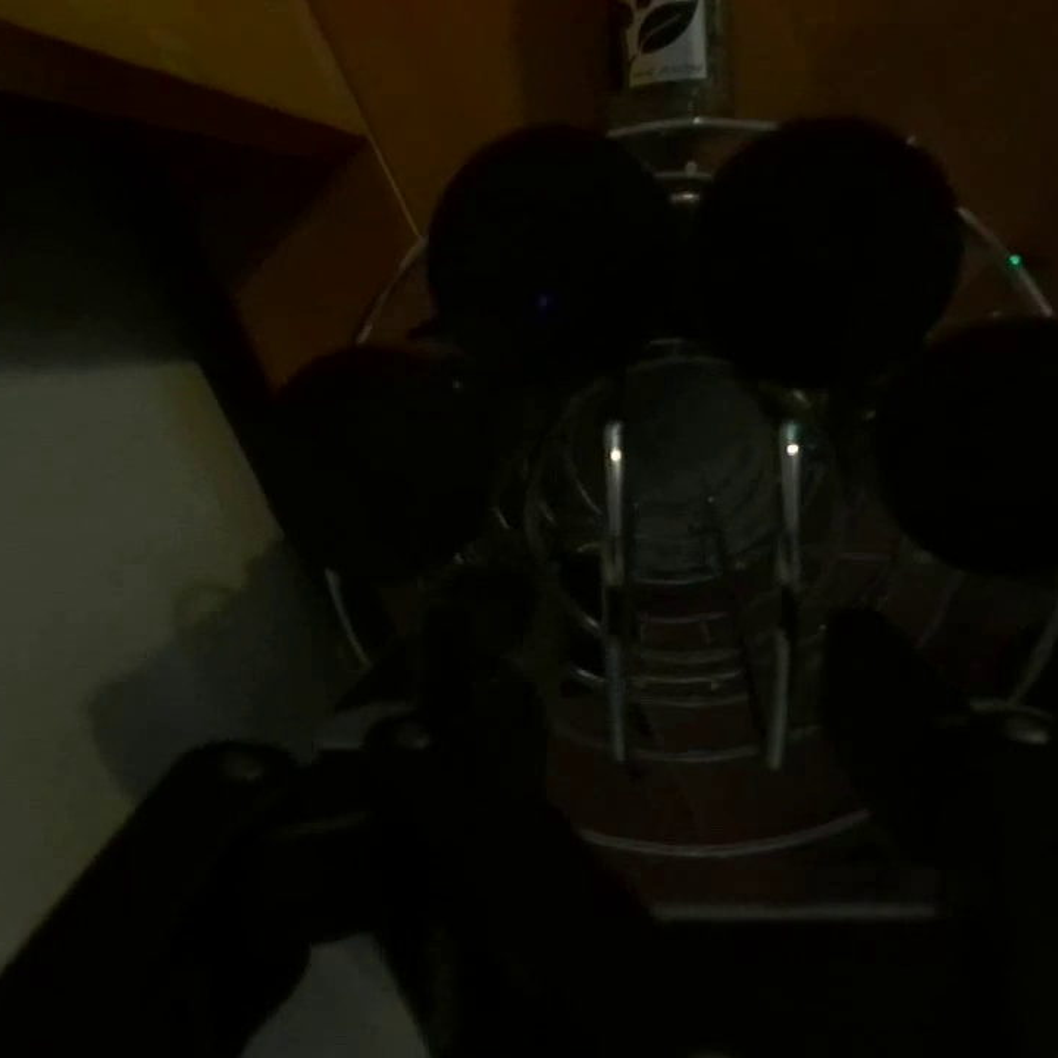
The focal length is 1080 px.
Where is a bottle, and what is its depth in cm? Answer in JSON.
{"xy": [659, 97], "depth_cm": 36.3}
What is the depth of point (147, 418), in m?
0.412
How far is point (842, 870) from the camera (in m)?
0.404
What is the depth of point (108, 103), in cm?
26.8
